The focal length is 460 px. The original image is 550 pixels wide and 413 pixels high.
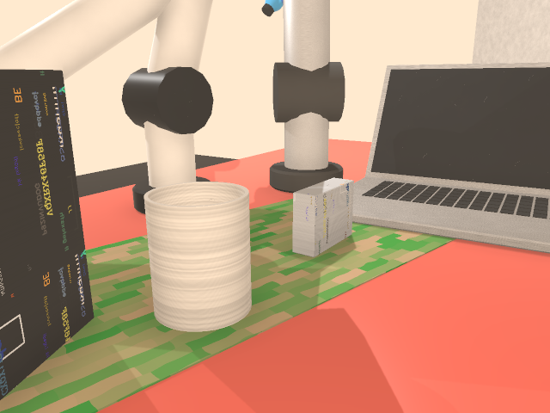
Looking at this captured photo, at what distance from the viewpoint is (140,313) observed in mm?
380

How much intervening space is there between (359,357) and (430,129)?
0.567m

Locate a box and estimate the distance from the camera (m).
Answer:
(322,216), 0.495 m

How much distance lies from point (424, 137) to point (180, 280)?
0.585 meters

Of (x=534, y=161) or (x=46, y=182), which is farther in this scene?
(x=534, y=161)

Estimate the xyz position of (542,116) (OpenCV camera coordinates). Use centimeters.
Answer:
(41.5, -13.9, 71.5)

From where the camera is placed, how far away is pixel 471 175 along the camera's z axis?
0.746 m

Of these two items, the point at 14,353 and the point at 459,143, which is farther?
the point at 459,143

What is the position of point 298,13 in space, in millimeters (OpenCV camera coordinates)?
(37, -302, 721)

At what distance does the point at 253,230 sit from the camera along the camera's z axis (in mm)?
584

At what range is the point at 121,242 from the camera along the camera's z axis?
1.788 ft

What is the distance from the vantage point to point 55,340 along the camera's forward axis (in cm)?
32.7

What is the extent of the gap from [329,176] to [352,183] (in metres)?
0.217

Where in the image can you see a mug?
[199,254]

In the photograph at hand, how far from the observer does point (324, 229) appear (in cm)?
50.3

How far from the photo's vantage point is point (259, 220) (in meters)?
0.622

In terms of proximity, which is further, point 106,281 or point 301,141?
point 301,141

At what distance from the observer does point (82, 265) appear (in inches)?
13.93

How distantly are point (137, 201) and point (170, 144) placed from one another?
97mm

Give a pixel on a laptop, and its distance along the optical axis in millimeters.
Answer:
(461, 154), 759 millimeters
